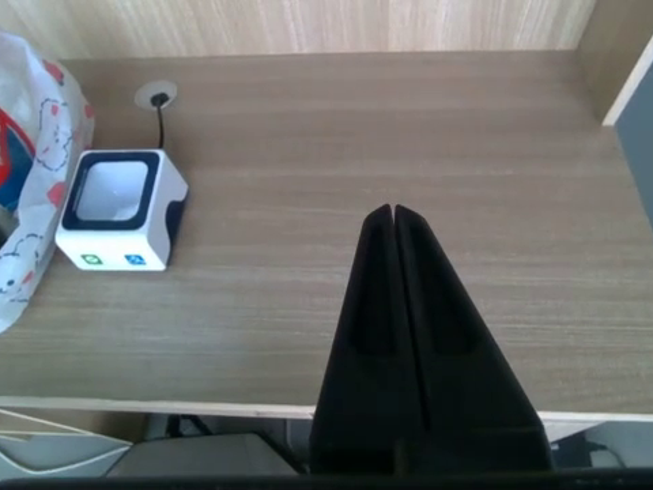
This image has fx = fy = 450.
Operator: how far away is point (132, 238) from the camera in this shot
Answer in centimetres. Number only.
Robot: 43.3
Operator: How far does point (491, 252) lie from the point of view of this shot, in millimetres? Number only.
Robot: 454
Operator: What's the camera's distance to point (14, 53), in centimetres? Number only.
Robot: 45.4
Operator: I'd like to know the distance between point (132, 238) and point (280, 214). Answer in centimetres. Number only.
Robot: 15.1
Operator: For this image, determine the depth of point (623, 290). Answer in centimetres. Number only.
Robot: 42.2
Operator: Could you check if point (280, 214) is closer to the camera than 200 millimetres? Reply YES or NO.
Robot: NO
